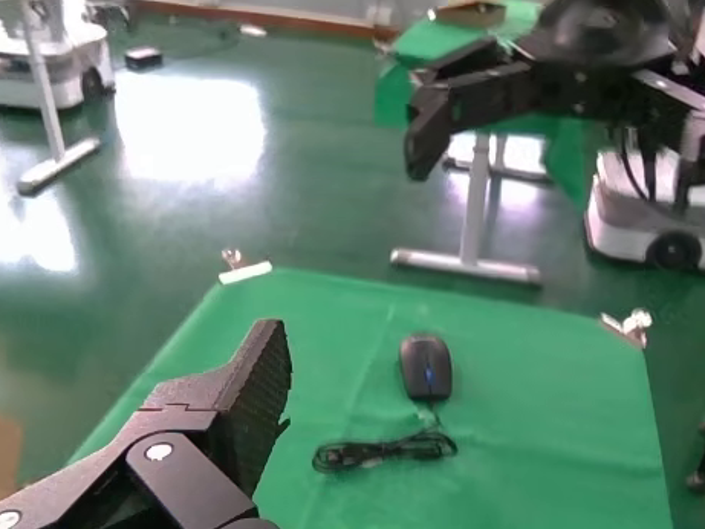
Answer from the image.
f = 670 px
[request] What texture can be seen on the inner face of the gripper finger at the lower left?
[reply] The inner face of the gripper finger has a ridged, grid-like texture.
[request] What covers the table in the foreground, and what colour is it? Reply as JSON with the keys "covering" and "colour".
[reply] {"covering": "cloth", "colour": "green"}
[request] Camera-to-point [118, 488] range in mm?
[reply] 109 mm
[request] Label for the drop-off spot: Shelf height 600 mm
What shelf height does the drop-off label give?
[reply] The label gives a shelf height of 600 mm.
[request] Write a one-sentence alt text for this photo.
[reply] A black wired computer mouse with its cable bundled lies on a green cloth, with a black gripper finger at the lower left and robotic equipment in the background.
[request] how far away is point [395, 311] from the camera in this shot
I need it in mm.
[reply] 648 mm
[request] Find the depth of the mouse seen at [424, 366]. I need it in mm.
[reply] 566 mm
